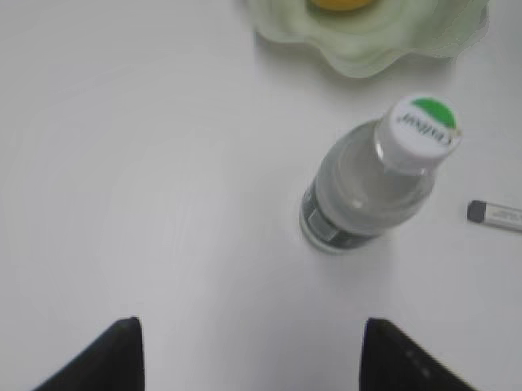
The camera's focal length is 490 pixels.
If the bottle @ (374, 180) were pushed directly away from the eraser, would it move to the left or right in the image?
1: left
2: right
1
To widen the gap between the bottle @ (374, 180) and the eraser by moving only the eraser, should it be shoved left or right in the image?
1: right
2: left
1
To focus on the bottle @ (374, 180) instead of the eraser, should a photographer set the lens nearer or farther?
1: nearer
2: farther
1
